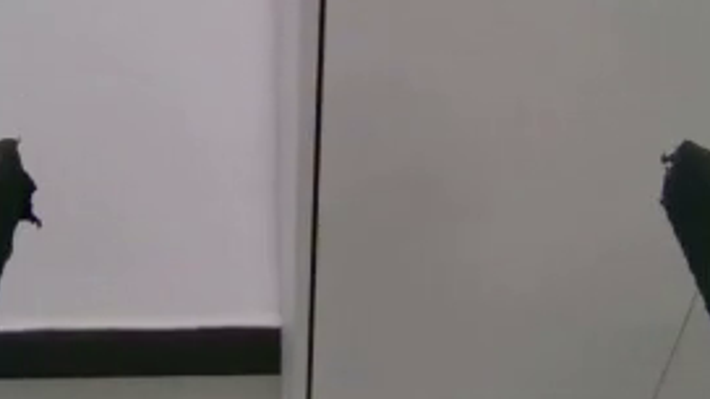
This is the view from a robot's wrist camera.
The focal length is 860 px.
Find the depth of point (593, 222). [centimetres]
The camera is 41.7 cm from point (593, 222).
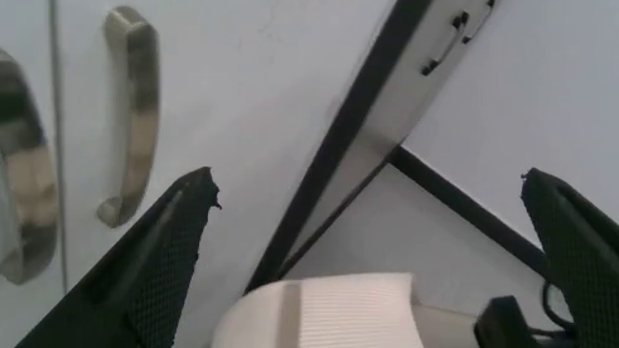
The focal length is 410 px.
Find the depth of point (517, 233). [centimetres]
The camera is 98.8 cm from point (517, 233).
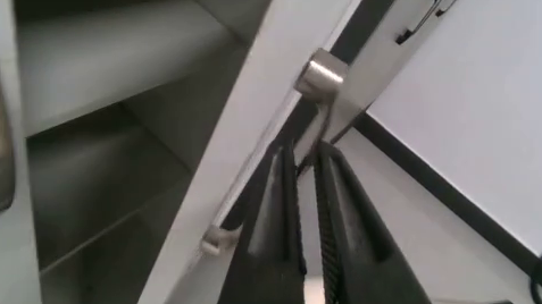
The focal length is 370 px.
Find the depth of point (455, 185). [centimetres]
The camera is 97.1 cm from point (455, 185).
